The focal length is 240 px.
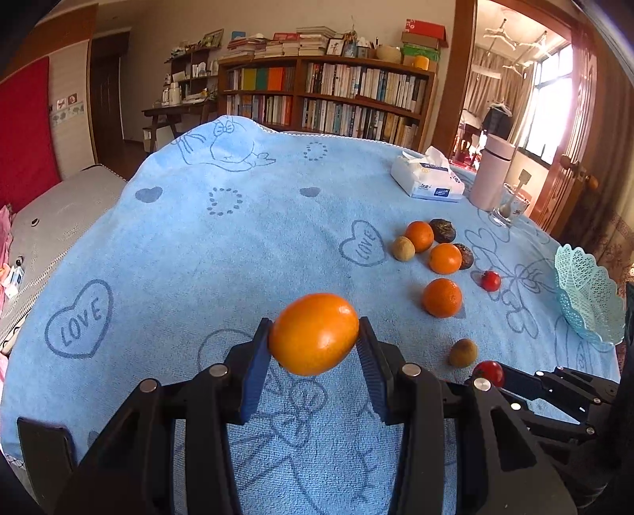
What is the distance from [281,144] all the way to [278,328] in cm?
46.1

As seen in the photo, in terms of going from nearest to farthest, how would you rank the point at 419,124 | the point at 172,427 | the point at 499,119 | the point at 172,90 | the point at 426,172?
the point at 172,427, the point at 426,172, the point at 419,124, the point at 172,90, the point at 499,119

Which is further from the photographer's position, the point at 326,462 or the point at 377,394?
the point at 326,462

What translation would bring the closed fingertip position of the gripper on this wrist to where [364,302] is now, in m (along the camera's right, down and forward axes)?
(0.046, 0.003, 0.091)

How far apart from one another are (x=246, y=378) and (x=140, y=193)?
0.266 m

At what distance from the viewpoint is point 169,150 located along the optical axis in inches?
11.61

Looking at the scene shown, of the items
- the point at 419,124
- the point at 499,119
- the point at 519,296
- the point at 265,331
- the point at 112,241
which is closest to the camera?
the point at 265,331

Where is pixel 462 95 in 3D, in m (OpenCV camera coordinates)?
(0.859, -0.963, 0.976)

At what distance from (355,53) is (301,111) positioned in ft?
1.813

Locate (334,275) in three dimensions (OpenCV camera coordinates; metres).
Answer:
(0.020, 0.014, 0.241)

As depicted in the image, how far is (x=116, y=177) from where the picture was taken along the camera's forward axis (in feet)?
6.155

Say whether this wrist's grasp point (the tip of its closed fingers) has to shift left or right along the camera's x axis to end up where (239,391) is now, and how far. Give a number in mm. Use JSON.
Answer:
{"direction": "left", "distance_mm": 24}

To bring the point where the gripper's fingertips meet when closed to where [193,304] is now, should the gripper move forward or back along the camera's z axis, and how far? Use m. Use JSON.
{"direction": "forward", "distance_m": 0.060}

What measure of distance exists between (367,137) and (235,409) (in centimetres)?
151.6

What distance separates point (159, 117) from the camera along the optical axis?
209.2cm

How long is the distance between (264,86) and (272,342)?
6.339 feet

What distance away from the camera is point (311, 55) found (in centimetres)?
108.4

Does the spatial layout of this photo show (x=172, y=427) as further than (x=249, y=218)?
No

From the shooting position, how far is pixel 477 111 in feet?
11.015

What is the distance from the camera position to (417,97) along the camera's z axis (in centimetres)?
101.2

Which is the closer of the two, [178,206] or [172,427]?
[172,427]

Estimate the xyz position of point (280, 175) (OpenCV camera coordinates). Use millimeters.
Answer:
(-57, -143, 387)

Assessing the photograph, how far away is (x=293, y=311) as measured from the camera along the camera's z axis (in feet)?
0.343

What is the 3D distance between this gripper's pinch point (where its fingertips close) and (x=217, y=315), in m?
0.101

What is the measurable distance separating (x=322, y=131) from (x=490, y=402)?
5.377 ft

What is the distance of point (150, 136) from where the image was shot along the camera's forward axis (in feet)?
7.538

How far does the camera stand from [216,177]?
1.053 feet
